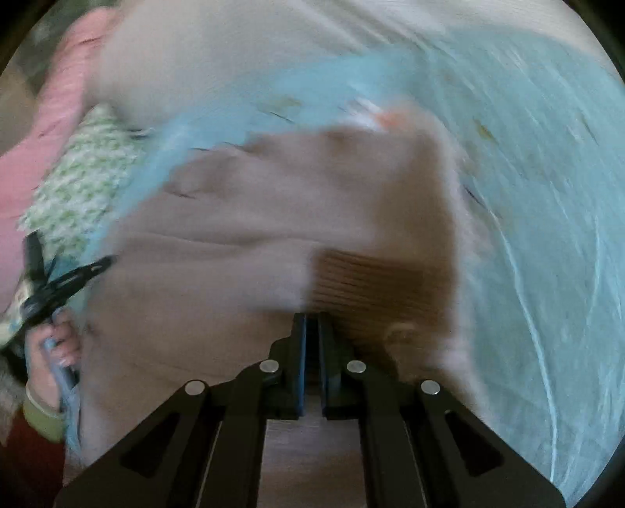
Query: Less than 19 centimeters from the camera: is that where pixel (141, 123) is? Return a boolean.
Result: false
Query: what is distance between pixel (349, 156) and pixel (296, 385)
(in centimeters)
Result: 16.5 centimeters
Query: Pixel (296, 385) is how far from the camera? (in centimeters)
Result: 7.3 centimeters
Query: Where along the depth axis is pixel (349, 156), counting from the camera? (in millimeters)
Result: 177 millimeters
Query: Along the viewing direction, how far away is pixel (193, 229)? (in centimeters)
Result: 20.6 centimeters
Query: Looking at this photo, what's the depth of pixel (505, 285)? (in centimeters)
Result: 9.7 centimeters
